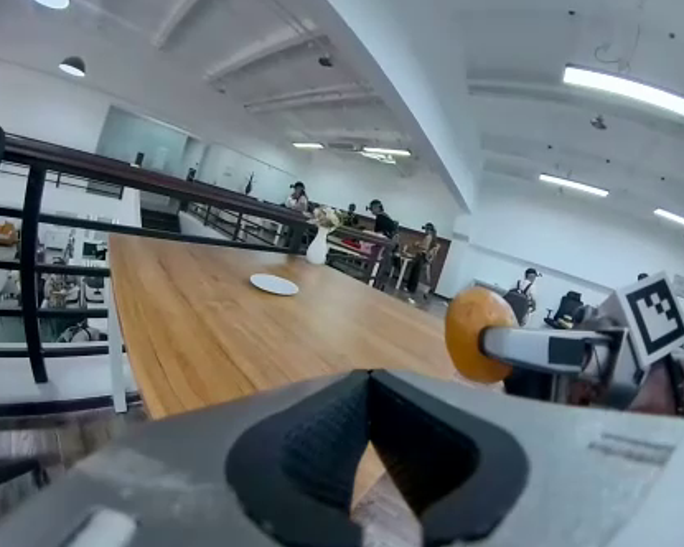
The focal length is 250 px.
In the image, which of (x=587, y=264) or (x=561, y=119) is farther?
(x=587, y=264)

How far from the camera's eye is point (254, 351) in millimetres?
421

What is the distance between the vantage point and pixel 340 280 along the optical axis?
1131 mm

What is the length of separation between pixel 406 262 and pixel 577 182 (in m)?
3.475

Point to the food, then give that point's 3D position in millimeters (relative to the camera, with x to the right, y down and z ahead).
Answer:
[478, 331], at (108, 49, 183)

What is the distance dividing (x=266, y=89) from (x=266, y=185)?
88.17 inches

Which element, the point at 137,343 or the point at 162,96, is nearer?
the point at 137,343

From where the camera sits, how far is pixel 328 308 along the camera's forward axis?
0.742m

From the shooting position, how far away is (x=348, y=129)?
17.007 ft

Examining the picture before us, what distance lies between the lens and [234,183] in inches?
220.82

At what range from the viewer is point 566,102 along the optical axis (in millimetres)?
1867

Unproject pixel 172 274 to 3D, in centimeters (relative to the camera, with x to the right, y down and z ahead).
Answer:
(-43.8, 1.1, 58.6)

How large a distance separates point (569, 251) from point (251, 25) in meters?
7.042

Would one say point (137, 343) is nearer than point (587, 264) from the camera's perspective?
Yes

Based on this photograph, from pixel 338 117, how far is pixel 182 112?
12.138ft

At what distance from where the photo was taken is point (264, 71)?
3.872m

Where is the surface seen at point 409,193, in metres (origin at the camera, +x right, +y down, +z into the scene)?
(1.526, -1.798, 5.296)

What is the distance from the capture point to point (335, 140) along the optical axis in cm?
543.3
